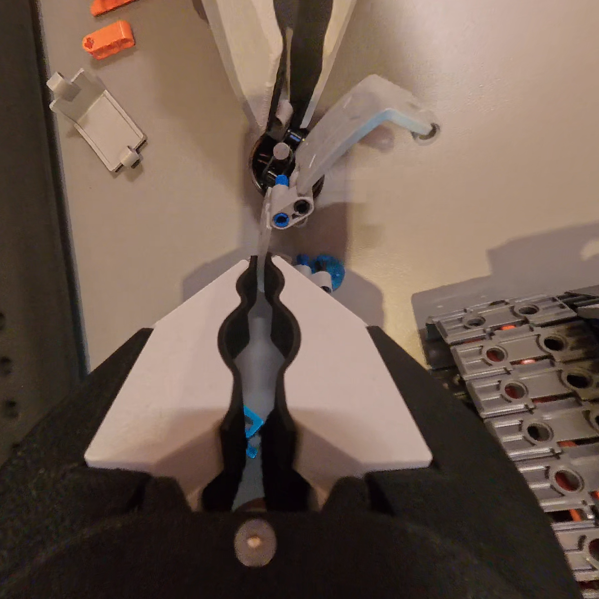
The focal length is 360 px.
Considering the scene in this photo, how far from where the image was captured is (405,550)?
5.1cm

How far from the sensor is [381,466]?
2.60 inches

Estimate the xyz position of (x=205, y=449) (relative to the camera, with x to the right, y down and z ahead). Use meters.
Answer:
(-0.018, 0.028, 0.067)

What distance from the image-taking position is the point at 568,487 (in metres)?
0.10

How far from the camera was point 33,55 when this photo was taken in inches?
6.21

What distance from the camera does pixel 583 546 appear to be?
91 mm

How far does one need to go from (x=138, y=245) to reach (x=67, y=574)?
0.15m

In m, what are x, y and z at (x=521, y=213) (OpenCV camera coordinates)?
(0.088, -0.035, 0.158)

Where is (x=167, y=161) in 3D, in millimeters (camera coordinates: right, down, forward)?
(-65, -66, 166)

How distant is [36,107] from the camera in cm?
15.7

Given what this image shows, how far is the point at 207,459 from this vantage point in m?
0.07

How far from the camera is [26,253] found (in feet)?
0.52

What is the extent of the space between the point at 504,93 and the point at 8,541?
0.20 meters

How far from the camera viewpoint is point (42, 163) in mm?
160

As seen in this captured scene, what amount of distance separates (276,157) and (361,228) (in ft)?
0.17
